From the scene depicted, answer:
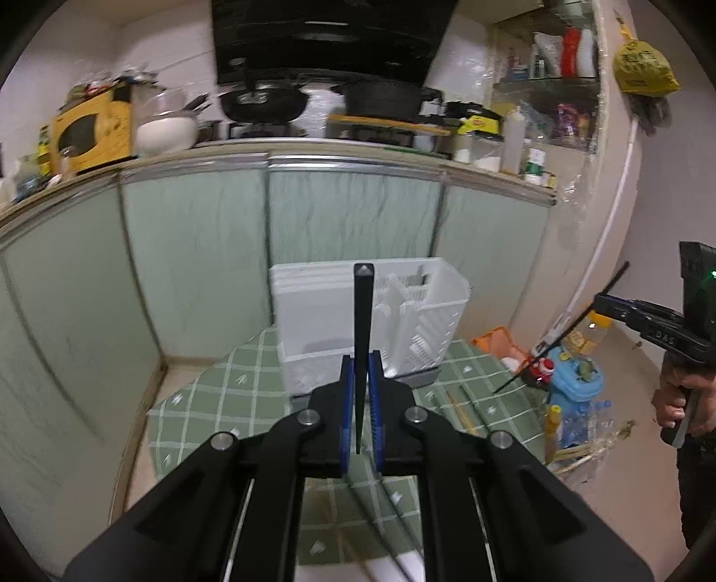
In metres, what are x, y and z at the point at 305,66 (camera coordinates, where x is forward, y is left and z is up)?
(0.813, 0.217, 0.946)

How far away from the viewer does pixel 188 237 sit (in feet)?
2.06

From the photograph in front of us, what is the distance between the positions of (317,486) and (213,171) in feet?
2.21

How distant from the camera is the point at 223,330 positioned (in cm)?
79.9

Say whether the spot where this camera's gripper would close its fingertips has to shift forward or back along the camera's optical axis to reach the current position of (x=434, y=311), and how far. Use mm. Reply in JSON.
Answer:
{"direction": "forward", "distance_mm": 198}

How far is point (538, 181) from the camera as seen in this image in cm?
71.8

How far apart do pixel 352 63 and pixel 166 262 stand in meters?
1.01

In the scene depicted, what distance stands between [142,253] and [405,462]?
86.3 cm

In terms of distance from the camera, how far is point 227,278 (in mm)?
710

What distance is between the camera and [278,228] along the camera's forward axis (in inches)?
26.17

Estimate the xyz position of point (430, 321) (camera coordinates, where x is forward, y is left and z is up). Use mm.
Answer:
(338, -90, -30)

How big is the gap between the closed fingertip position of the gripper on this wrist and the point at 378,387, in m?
0.04

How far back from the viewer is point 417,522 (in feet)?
0.75

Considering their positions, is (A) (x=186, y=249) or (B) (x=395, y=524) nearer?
(B) (x=395, y=524)

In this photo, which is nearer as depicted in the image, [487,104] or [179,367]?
[179,367]

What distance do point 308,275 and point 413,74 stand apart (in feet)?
3.57

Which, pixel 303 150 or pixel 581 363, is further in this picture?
pixel 581 363

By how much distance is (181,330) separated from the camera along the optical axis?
0.77 meters

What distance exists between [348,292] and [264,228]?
0.46m

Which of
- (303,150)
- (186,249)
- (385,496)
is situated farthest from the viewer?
(186,249)

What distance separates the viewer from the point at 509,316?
3.132 ft

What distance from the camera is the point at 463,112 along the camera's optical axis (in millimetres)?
817

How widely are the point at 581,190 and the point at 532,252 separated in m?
0.30

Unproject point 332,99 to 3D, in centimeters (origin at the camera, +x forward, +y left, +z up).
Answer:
(95.9, 11.1, 85.5)

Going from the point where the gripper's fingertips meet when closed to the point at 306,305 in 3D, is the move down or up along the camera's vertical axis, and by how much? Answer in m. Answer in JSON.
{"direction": "up", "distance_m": 0.026}

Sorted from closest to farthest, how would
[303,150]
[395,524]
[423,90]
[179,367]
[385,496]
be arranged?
[395,524]
[385,496]
[303,150]
[423,90]
[179,367]

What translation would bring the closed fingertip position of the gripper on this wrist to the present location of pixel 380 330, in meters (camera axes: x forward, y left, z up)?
(0.192, -0.026, -0.003)
